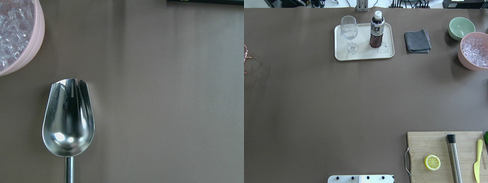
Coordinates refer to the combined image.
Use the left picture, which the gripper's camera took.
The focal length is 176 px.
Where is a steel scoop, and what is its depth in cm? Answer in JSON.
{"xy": [68, 118], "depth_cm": 33.6}
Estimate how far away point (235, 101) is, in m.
0.350
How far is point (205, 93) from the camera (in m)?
0.352
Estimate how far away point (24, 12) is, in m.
0.316
